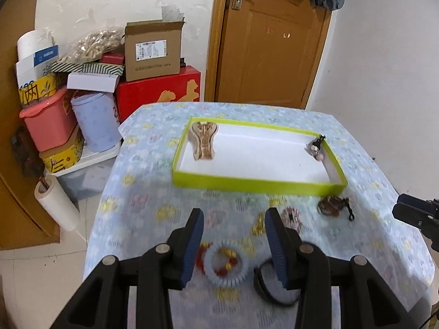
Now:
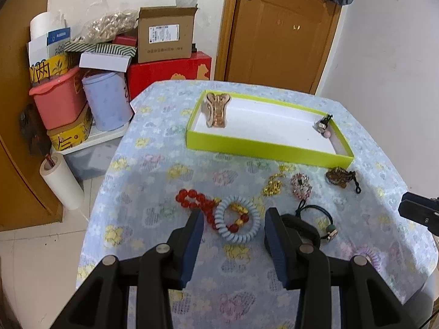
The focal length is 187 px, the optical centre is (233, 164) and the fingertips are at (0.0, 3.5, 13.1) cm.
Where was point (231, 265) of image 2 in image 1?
[221, 307]
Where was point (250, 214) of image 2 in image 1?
[239, 257]
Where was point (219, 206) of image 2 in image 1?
[208, 251]
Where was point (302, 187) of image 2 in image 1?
[292, 223]
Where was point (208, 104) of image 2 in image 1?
[194, 135]
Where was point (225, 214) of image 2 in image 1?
[214, 258]
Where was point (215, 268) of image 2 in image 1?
[207, 309]
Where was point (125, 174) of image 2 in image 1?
[114, 217]
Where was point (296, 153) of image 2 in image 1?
[286, 186]
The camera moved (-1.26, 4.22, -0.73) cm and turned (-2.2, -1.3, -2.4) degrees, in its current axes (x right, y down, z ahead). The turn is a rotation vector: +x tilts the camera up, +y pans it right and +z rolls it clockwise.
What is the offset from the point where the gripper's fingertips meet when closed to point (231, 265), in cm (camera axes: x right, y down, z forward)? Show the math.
Same point in image 1: (221, 307)
Lens distortion: too large to triangulate
Estimated depth: about 16.4 cm
Right of the camera: about -0.2 cm
Down from the camera: about 10.0 cm
Offset = (right, down, depth) - fingertips = (-0.2, 10.0, 16.4) - (0.0, 3.5, 13.1) = (-0.2, 6.5, 3.3) cm
Between the fingers? no
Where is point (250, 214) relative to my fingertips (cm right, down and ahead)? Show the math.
Same point in image 1: (239, 257)
Lens distortion: too large to triangulate
Estimated depth: about 20.8 cm
Right of the camera: about 2.0 cm
Down from the camera: about 5.8 cm
Offset = (right, down, depth) - fingertips = (2.0, 5.8, 20.8) - (0.0, 3.5, 13.1) = (2.0, 2.3, 7.7) cm
Between the fingers? no
